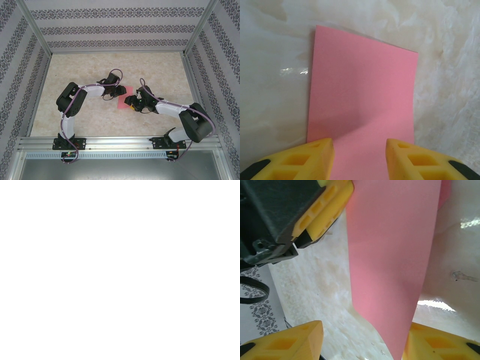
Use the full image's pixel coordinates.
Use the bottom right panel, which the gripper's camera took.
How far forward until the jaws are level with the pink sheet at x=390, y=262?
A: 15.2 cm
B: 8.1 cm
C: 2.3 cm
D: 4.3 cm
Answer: D
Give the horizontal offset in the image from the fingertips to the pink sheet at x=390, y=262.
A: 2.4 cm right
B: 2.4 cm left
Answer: A
